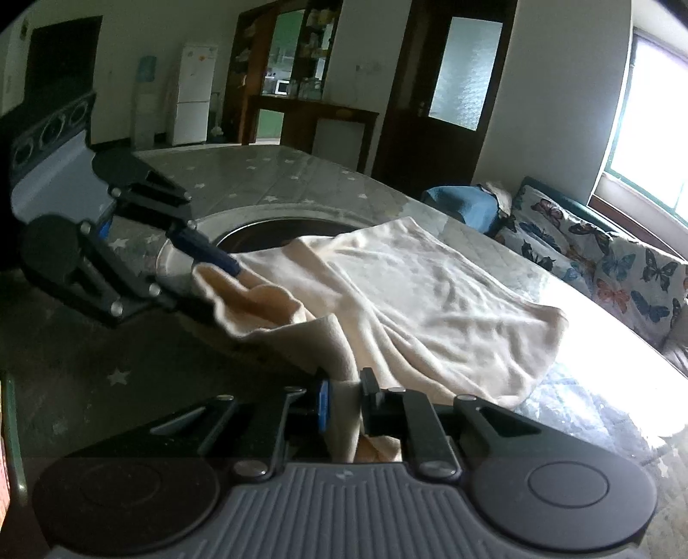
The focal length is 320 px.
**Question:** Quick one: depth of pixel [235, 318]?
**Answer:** 17.9 centimetres

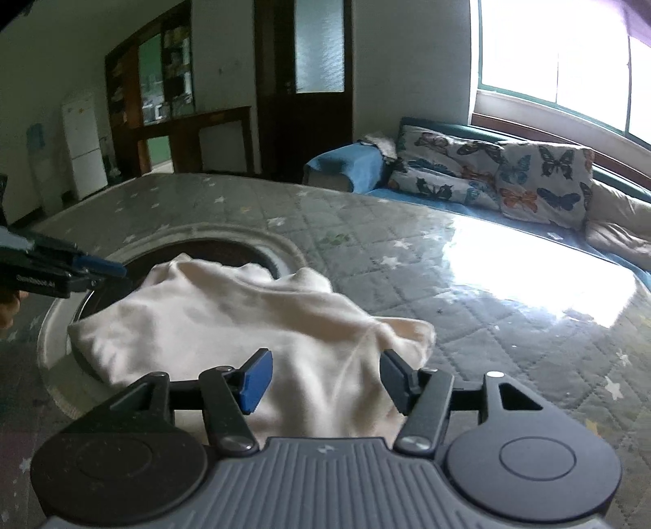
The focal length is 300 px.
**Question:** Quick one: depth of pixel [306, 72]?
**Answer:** 210.0 centimetres

